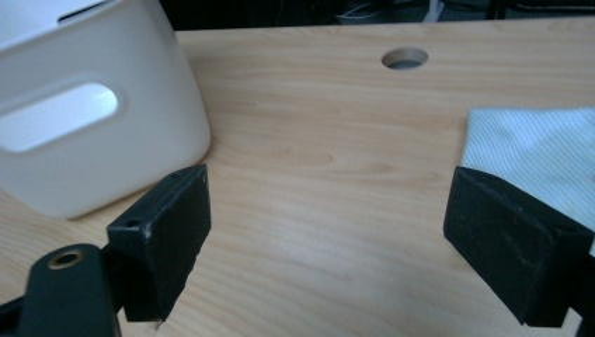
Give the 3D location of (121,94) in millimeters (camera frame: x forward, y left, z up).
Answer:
(218, 126, 53)

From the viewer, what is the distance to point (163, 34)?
22.6cm

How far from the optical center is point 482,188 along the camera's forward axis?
79mm

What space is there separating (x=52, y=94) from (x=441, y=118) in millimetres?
295

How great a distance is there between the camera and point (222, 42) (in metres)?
0.49

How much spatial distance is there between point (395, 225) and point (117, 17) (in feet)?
0.74

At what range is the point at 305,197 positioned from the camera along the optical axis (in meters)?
0.24

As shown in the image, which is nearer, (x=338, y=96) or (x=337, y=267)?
(x=337, y=267)

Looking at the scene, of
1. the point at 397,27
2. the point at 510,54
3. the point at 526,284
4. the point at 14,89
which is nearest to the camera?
the point at 526,284

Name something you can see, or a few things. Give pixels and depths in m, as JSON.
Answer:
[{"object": "cloth", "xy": [533, 148], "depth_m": 0.212}]

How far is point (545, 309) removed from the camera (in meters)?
0.07

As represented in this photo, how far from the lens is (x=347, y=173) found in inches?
9.70

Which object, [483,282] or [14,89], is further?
[14,89]

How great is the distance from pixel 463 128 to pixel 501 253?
206 millimetres

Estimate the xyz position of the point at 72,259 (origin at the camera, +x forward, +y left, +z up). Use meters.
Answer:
(0.062, 0.046, -0.019)

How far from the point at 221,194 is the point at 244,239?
54 mm

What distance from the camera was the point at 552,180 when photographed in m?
0.19

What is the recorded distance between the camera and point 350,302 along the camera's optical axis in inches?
7.03
